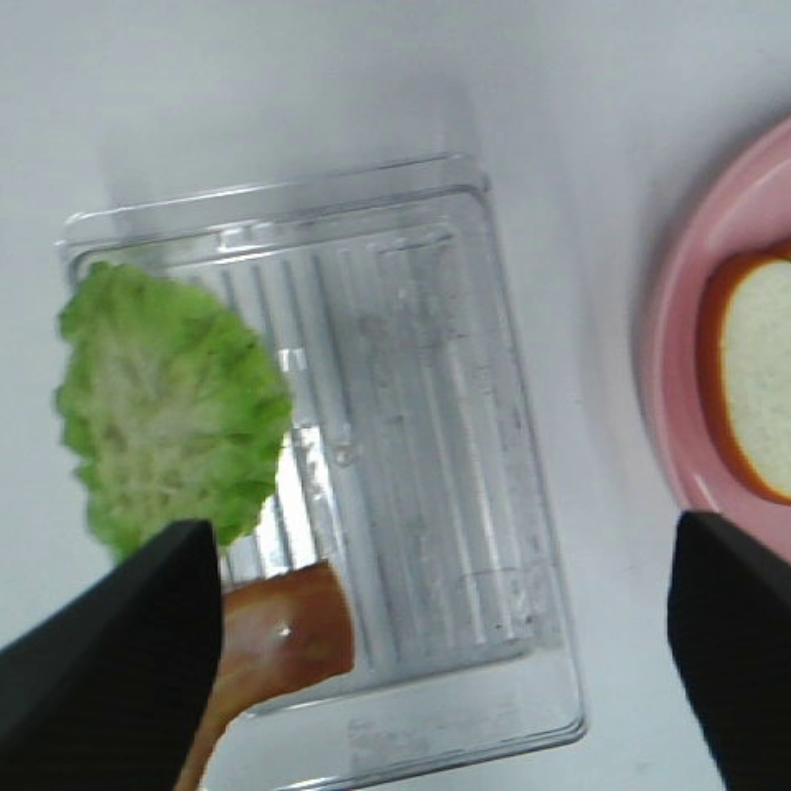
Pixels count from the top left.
Stitching this image onto the left end of a panorama, would the lettuce sit nearer the stitch line than the far edge? Answer: No
Hooking the lettuce and towing it leftward across the picture would take it which way, away from the centre or toward the centre? Answer: Away from the centre
